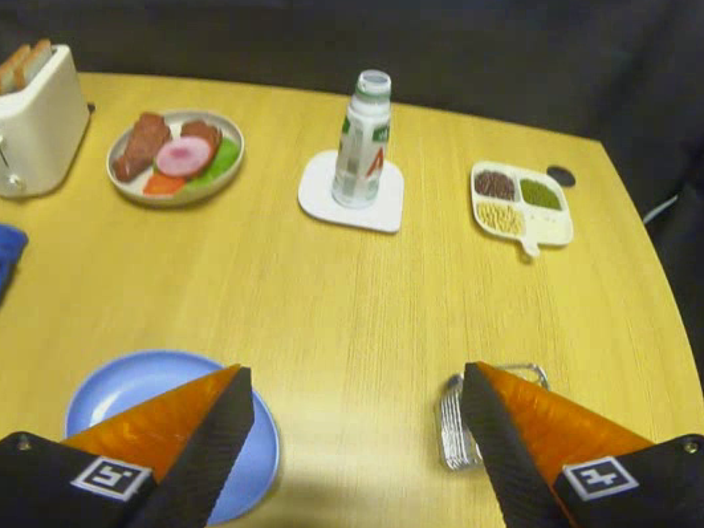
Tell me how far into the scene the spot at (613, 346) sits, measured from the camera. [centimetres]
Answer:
46.9 centimetres or so.
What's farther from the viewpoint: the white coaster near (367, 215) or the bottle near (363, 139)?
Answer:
That's the white coaster.
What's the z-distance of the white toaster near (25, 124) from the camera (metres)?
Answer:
Approximately 0.418 metres.
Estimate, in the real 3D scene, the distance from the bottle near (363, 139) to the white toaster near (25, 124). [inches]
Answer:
About 17.5 inches.
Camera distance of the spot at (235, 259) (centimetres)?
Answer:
I'd estimate 50.7 centimetres.
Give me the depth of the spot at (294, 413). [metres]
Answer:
I'd say 0.400 metres.
